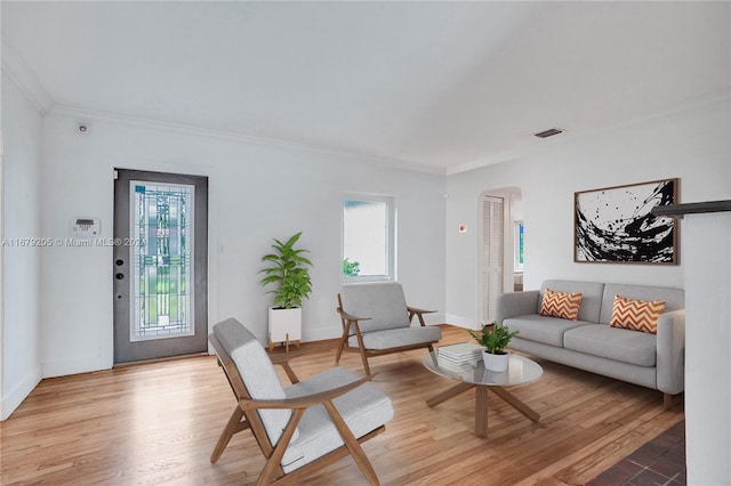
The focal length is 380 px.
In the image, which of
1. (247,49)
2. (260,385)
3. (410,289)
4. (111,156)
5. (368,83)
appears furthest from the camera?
(410,289)

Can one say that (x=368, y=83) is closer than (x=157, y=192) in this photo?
Yes

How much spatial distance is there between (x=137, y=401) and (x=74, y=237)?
1891 millimetres

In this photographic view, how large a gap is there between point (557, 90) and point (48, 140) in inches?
195

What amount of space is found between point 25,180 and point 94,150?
0.83 m

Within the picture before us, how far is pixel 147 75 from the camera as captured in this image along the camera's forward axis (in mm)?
3143

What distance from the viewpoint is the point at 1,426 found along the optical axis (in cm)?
277

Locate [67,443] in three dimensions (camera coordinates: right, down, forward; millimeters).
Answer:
(-1999, 1346, 2533)

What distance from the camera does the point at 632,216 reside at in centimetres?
411

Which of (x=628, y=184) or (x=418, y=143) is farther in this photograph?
(x=418, y=143)

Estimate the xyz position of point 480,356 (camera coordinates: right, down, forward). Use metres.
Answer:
(0.93, 0.92, 3.05)

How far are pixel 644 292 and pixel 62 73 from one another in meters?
5.68

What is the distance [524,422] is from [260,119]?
12.6ft

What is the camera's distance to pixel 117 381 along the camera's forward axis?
3680 millimetres

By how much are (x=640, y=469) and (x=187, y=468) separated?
2676 millimetres

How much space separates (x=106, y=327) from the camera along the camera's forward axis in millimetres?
4047

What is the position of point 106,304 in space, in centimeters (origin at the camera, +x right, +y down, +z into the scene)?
(-278, 66, 405)

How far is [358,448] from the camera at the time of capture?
6.36 ft

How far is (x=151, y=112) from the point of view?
156 inches

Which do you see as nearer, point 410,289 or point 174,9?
point 174,9

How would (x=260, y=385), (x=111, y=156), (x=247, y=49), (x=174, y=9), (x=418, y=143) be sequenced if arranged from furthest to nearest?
(x=418, y=143), (x=111, y=156), (x=247, y=49), (x=174, y=9), (x=260, y=385)

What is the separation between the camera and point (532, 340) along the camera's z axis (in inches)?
160

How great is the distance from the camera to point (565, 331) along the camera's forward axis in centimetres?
378
